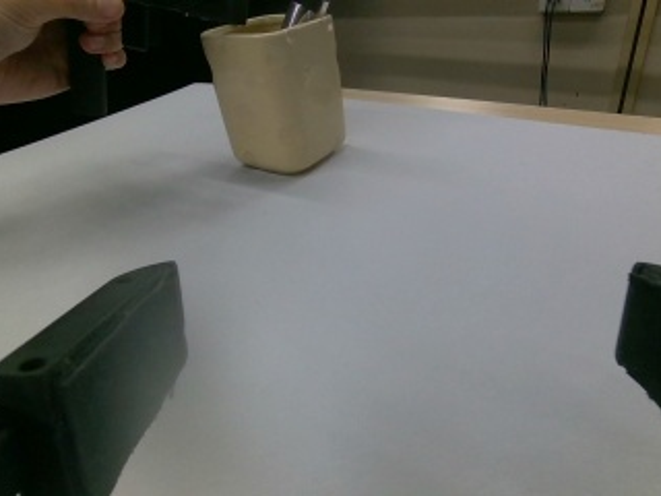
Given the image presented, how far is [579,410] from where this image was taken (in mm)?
164

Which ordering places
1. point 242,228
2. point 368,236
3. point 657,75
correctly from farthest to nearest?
point 657,75, point 242,228, point 368,236

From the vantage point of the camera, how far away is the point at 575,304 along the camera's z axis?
20.8 cm

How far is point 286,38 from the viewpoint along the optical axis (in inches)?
12.20

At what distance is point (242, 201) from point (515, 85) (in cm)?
132.3

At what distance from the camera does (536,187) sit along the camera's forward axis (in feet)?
0.989

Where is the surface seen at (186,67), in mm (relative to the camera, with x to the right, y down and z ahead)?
(-278, -352, 889)

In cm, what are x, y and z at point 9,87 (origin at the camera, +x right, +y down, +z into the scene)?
(-21.1, -10.6, 30.8)

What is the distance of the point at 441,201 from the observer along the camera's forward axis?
0.998ft

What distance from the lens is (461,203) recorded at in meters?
0.297

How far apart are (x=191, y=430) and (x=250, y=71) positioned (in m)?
0.243

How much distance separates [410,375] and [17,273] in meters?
0.264

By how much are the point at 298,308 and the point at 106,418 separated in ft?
0.559

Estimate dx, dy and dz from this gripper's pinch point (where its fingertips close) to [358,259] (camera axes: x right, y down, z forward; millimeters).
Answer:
(1, 0, 152)

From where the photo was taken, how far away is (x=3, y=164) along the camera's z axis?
49.1cm

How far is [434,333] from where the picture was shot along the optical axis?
207 mm

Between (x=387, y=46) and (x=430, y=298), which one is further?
(x=387, y=46)

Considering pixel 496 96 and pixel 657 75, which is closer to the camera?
pixel 657 75

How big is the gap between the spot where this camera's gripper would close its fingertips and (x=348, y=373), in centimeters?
9.8

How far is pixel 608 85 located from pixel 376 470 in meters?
1.458

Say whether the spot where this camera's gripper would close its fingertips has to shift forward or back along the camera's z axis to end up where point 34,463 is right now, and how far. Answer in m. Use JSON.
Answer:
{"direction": "back", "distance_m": 0.053}

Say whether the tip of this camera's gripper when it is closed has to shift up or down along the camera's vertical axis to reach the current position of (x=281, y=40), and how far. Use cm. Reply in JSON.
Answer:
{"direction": "up", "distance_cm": 14.8}

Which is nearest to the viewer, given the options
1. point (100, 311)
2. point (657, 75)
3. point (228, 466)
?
point (100, 311)

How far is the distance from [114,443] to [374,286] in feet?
0.600

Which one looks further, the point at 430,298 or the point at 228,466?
the point at 430,298

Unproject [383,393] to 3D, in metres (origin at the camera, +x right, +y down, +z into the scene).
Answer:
(0.022, 0.060, 0.185)

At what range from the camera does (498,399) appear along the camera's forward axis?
0.173 m
